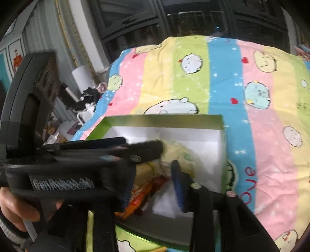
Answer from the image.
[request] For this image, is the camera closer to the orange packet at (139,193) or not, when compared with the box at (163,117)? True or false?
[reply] true
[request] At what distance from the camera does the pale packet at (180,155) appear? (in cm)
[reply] About 15.3 cm.
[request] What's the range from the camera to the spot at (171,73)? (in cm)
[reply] 36.9 cm from the camera.
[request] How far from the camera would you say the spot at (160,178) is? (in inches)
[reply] It's roughly 6.7 in from the lens.
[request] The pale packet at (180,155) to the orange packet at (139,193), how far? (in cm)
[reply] Around 7.4 cm.
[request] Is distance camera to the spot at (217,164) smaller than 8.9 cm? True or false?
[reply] false
